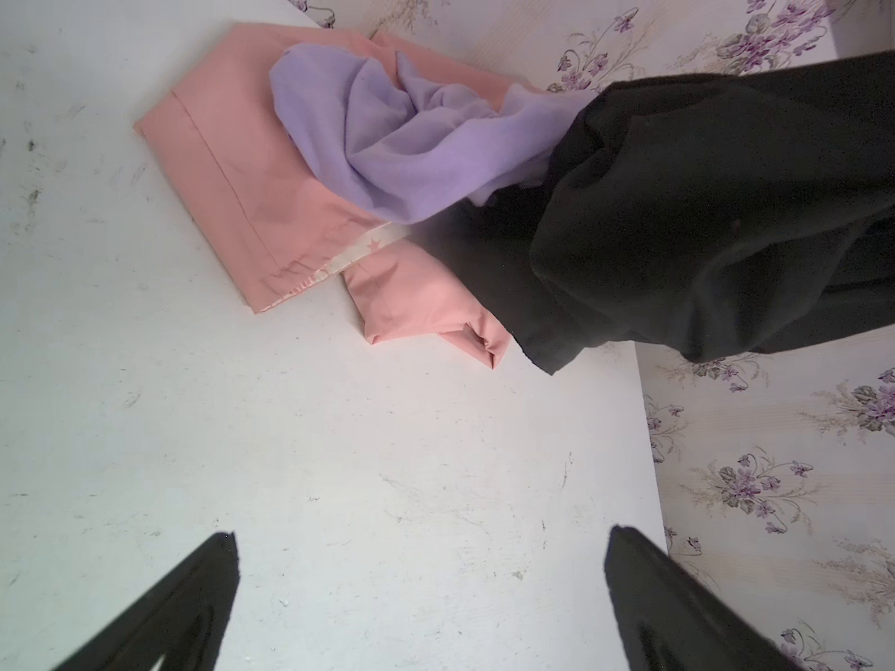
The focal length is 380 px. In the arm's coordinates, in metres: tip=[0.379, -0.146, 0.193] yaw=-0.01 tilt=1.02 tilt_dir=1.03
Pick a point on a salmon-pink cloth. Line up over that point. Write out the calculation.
Salmon-pink cloth: at (218, 194)
Going straight down, the gripper lands at: (223, 517)
Gap right in the image ≈ -0.040 m
Gap up in the image ≈ 0.183 m
Image right, in the arm's axes = (cos(yaw), sin(yaw)) = (cos(-0.01), sin(-0.01)) = (1.000, -0.010)
Image up, in the arm's axes = (-sin(yaw), cos(yaw)) = (0.010, 1.000)
Move = gap right * image right + gap up * image up = -0.040 * (1.000, -0.010) + 0.183 * (0.010, 1.000) = (-0.038, 0.183) m
Goal = tip + move = (0.379, -0.146) + (-0.038, 0.183) = (0.341, 0.037) m
Distance to move = sqrt((-0.038)^2 + 0.183^2) = 0.187 m
Lined up already (within 0.02 m)? 0.187 >= 0.02, so no
